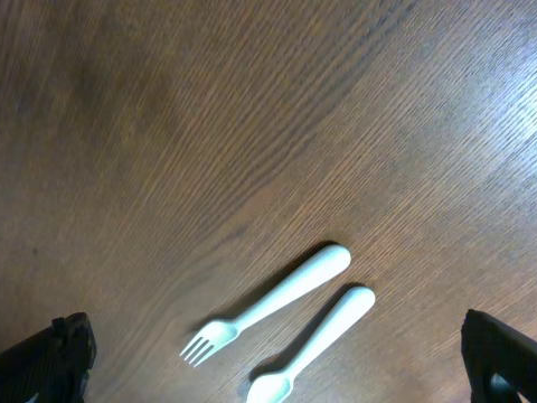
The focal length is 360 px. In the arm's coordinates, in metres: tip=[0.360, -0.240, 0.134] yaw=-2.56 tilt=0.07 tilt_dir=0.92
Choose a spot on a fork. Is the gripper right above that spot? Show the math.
Fork: pixel (330, 261)
Where the gripper would land: (284, 156)
Error right in the image: about 0.033 m
Error up in the image: about -0.072 m
Image right, in the arm's axes = (cos(yaw), sin(yaw)) = (cos(-2.56), sin(-2.56)) = (-0.836, -0.549)
Image up, in the arm's axes = (-sin(yaw), cos(yaw)) = (0.549, -0.836)
Move = error right * image right + error up * image up = 0.033 * (-0.836, -0.549) + (-0.072) * (0.549, -0.836) = (-0.067, 0.042) m
Goal = tip + move = (0.360, -0.240) + (-0.067, 0.042) = (0.293, -0.198) m
Distance to move = sqrt((-0.067)^2 + 0.042^2) = 0.079 m
Lined up (within 0.02 m)? 0.079 >= 0.02, so no
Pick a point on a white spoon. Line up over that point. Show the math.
White spoon: pixel (352, 302)
Where the gripper would land: (284, 156)
Error right in the image: about 0.053 m
Error up in the image: about -0.108 m
Image right, in the arm's axes = (cos(yaw), sin(yaw)) = (cos(-2.56), sin(-2.56)) = (-0.836, -0.549)
Image up, in the arm's axes = (-sin(yaw), cos(yaw)) = (0.549, -0.836)
Move = error right * image right + error up * image up = 0.053 * (-0.836, -0.549) + (-0.108) * (0.549, -0.836) = (-0.104, 0.061) m
Goal = tip + move = (0.360, -0.240) + (-0.104, 0.061) = (0.256, -0.179) m
Distance to move = sqrt((-0.104)^2 + 0.061^2) = 0.121 m
Lined up before moving (within 0.02 m)? 0.121 >= 0.02, so no
